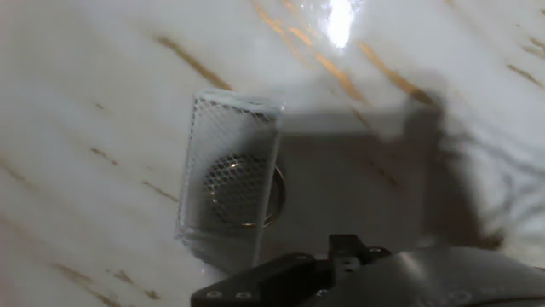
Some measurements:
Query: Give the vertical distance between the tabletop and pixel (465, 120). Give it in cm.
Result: 0.0
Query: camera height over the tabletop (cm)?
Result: 27.3
